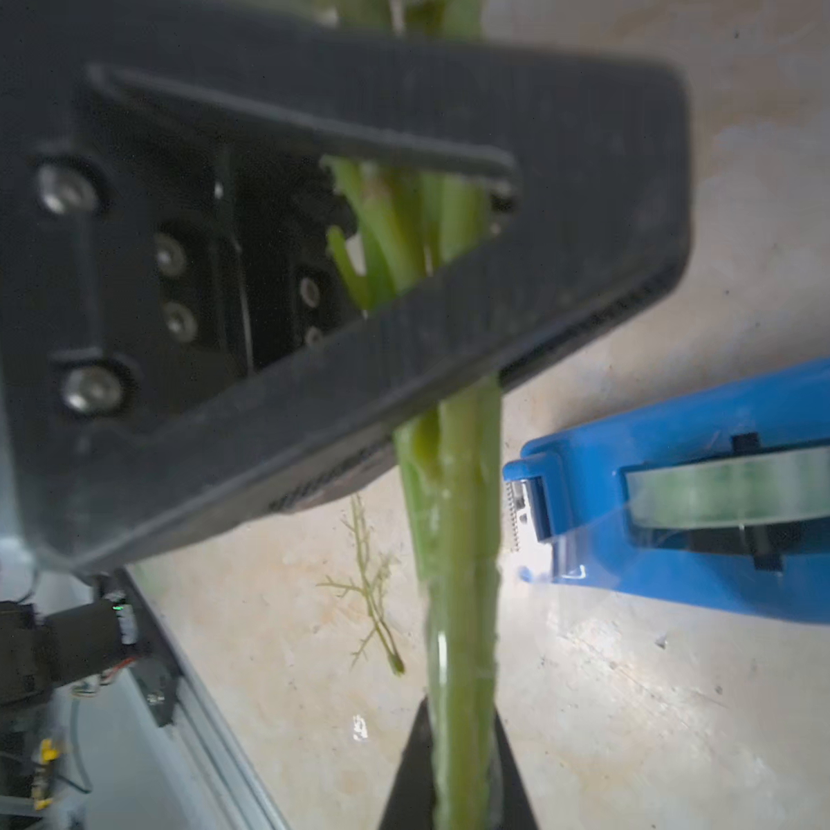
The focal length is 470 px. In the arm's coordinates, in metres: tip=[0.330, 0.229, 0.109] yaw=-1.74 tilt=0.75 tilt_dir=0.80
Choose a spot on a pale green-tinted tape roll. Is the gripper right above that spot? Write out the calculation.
Pale green-tinted tape roll: at (792, 485)
Where the gripper would land: (595, 586)
Offset right in the picture: about 0.051 m
Offset up in the picture: about 0.040 m
Picture right, in the arm's axes = (cos(yaw), sin(yaw)) = (cos(-1.74), sin(-1.74)) = (-0.168, -0.986)
Picture up, in the arm's axes = (-sin(yaw), cos(yaw)) = (0.986, -0.168)
Move = offset right * picture right + offset up * picture up = 0.051 * (-0.168, -0.986) + 0.040 * (0.986, -0.168) = (0.031, -0.057) m
Goal = tip + move = (0.330, 0.229) + (0.031, -0.057) = (0.361, 0.172) m
Length of the move = sqrt(0.031^2 + (-0.057)^2) = 0.065 m
Lined up (within 0.02 m)? 0.065 >= 0.02, so no
